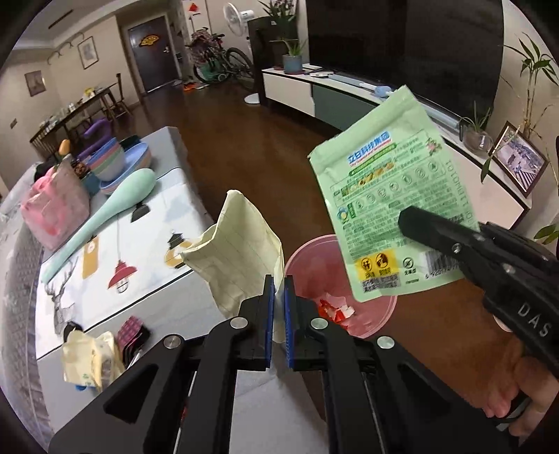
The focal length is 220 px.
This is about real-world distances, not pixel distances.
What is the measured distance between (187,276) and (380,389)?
0.313 metres

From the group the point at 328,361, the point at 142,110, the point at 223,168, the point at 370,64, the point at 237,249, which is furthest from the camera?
the point at 142,110

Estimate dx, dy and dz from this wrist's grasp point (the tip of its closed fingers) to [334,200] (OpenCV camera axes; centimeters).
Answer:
(3.9, -5.4, 1.9)

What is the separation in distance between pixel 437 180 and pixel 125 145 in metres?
0.789

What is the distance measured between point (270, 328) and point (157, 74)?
6.019 meters

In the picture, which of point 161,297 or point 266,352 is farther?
point 161,297

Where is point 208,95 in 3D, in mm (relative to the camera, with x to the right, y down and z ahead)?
(-968, -1797, 2399)

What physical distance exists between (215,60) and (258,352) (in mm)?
3350

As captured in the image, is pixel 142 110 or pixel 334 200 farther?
pixel 142 110

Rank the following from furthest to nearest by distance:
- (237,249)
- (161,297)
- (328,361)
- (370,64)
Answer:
(370,64), (161,297), (237,249), (328,361)

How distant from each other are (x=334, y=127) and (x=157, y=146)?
1067 millimetres

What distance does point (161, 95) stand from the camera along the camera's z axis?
3172 mm

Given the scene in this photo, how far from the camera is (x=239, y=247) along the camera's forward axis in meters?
0.114

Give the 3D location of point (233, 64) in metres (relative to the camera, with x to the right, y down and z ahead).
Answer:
(-0.542, -1.912, 1.942)

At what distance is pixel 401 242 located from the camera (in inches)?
4.50

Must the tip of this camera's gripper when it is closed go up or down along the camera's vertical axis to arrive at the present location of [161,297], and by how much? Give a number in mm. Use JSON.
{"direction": "down", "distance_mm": 74}

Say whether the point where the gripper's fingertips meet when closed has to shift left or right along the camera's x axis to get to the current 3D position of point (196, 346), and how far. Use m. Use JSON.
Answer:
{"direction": "left", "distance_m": 0.031}

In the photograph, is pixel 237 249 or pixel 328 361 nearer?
pixel 328 361

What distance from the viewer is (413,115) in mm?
94

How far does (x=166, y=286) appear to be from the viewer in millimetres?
296

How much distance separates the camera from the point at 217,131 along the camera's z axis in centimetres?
153.3

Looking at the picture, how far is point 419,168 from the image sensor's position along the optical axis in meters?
0.099

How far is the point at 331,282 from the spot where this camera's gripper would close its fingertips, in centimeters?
51.9

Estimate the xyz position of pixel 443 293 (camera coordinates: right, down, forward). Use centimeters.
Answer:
(61.9, 25.1, 61.3)

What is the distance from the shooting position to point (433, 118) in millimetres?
607

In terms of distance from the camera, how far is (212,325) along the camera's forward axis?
256 millimetres

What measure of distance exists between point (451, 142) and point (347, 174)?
725mm
